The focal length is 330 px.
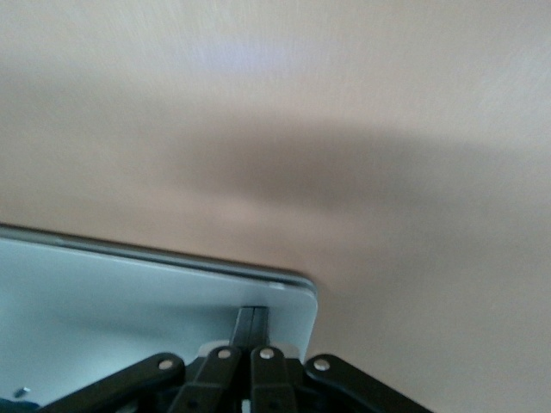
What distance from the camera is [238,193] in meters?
0.155

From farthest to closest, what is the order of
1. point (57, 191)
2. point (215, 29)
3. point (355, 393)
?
point (57, 191)
point (215, 29)
point (355, 393)

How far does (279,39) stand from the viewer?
13.5 centimetres

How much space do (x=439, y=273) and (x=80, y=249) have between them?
0.177 metres

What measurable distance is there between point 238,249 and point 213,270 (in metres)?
0.016

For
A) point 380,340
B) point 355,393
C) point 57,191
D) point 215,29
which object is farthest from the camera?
point 380,340

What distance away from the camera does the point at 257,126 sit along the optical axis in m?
0.146

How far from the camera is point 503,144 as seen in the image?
0.149 m

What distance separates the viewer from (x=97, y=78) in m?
0.139

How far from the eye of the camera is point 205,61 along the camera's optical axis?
137 millimetres

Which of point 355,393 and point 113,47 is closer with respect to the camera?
point 355,393

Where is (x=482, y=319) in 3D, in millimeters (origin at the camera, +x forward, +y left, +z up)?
(180, -112, -61)

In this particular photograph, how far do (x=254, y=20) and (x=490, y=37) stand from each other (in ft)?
0.316

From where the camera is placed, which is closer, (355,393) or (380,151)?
(355,393)

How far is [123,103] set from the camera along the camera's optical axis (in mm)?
142

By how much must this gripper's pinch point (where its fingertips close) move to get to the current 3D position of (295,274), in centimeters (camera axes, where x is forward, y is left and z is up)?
(0.4, -2.0, 2.6)

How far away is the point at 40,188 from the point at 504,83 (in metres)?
0.213

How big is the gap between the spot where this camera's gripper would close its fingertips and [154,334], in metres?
0.053

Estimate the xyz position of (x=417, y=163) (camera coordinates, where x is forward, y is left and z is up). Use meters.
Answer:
(0.151, -0.064, 0.020)

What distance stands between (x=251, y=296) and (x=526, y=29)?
16.4 centimetres

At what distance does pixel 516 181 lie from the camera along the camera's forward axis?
0.507 feet

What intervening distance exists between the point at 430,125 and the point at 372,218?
4.9cm

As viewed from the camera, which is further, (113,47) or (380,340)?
(380,340)

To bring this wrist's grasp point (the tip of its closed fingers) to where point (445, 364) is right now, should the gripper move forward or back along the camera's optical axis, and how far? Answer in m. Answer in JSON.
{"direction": "forward", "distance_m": 0.026}

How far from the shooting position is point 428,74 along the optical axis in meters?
0.139

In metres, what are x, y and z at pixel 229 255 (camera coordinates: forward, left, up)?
(0.166, 0.024, -0.024)

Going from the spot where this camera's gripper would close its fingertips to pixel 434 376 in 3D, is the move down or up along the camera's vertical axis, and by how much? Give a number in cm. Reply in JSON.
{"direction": "down", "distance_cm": 3.9}
